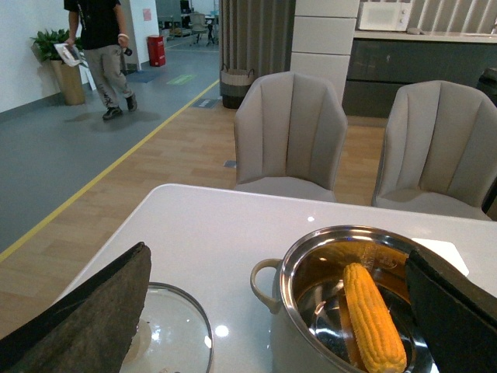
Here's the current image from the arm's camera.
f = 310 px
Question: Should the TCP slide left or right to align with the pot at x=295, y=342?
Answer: Right.

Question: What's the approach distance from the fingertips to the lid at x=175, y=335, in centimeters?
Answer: 22 cm.

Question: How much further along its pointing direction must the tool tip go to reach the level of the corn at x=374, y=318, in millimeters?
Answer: 173 mm.

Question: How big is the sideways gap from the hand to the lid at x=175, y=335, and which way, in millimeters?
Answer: Left: 118 mm.

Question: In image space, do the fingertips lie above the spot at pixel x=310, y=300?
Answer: Yes.

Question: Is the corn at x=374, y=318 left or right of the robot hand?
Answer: Right.

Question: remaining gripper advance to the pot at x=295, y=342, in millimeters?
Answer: 129 mm.

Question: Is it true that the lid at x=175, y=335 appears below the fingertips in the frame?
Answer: Yes.

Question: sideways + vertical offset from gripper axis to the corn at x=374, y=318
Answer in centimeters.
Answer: Right: 15 cm and down: 26 cm.

